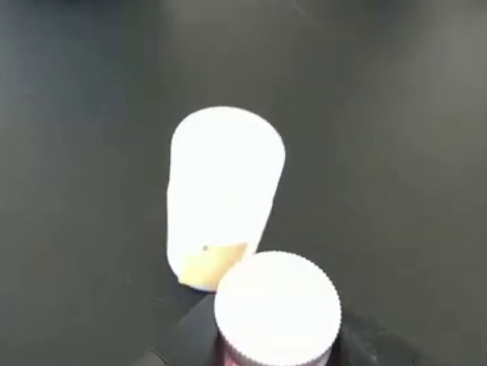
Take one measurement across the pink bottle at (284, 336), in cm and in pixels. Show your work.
Physical span ≈ 2.3 cm
Endpoints: (224, 343), (339, 331)
Span in pixels = sqrt((339 - 224)^2 + (343 - 331)^2) = 116 px
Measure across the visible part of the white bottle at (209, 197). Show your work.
Physical span ≈ 3.2 cm
Endpoints: (166, 194), (270, 203)
Span in pixels = sqrt((270 - 166)^2 + (203 - 194)^2) = 104 px
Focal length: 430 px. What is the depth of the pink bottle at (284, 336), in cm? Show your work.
Distance = focal length * physical span / span in pixels = 430 * 2.3 / 116 = 8.5 cm
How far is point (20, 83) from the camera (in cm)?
20.6
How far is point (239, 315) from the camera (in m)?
0.087
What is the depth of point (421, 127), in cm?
23.0
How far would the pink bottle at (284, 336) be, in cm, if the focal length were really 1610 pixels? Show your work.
Distance = focal length * physical span / span in pixels = 1610 * 2.3 / 116 = 31.9 cm
